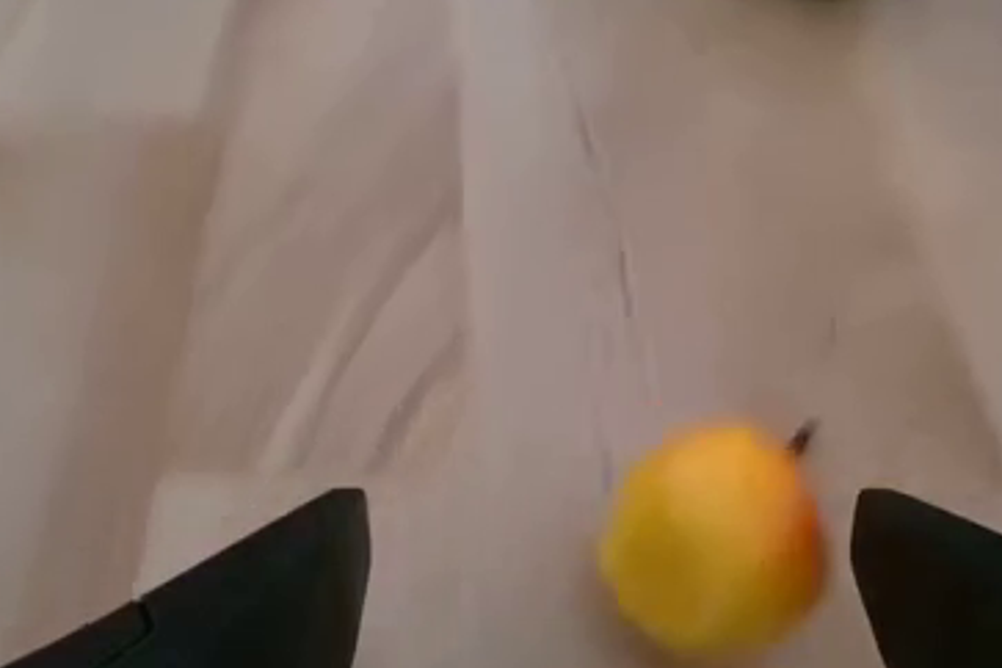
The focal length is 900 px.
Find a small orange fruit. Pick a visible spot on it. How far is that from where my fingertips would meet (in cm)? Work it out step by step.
Where the fingertips would meet: at (620, 537), depth ≈ 11.0 cm
Small orange fruit: at (716, 539), depth ≈ 11.1 cm
Forward = object depth − fingertip depth = 11.1 − 11.0 = 0.1 cm
Right of the fingertips ≈ 1.2 cm
Down from the fingertips ≈ 0.1 cm
Total distance = √(forward² + right² + down²) = √(0.1² + 1.2² + 0.1²) = 1.2 cm
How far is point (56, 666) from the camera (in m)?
0.064
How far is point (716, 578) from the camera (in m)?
0.111
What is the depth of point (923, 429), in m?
0.160
